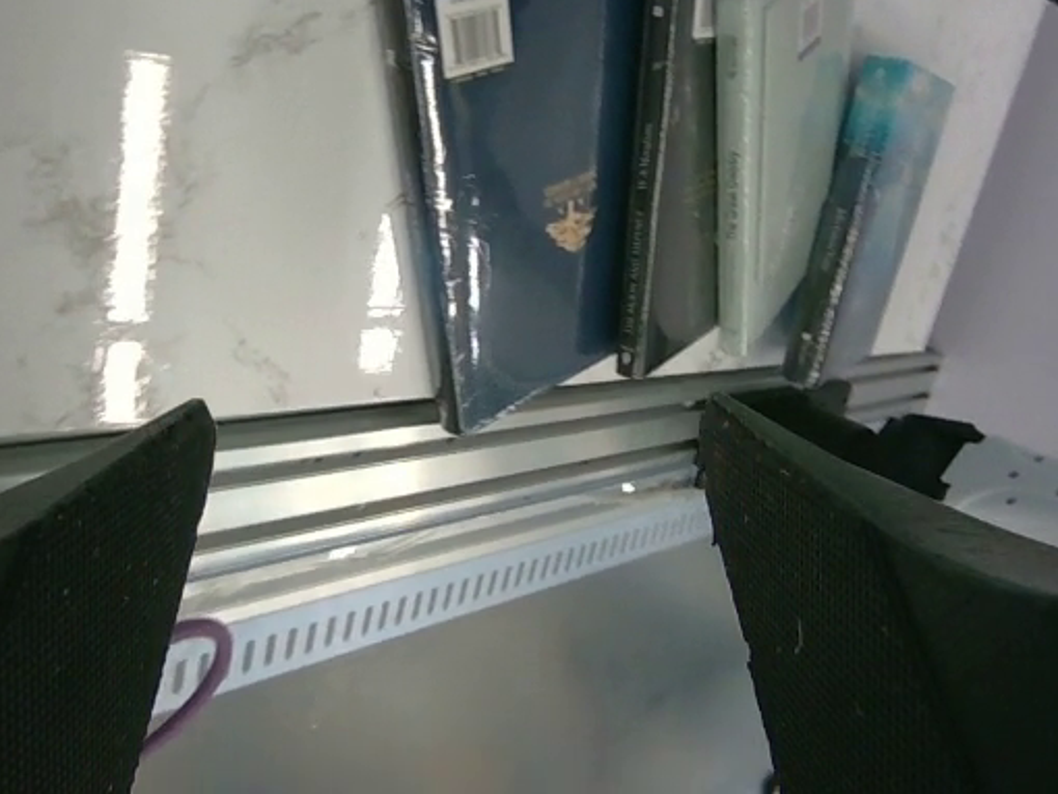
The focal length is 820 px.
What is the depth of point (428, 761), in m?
0.500
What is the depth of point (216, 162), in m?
0.301
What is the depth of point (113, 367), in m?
0.302
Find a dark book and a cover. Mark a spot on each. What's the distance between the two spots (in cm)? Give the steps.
Dark book: at (519, 42), depth ≈ 34.2 cm
Cover: at (901, 100), depth ≈ 50.6 cm
Offset in the image plane ≈ 25.3 cm
Depth offset = 50.6 − 34.2 = 16.4 cm
Distance = √(offset in the image plane² + depth offset²) = √(25.3² + 16.4²) = 30.2 cm
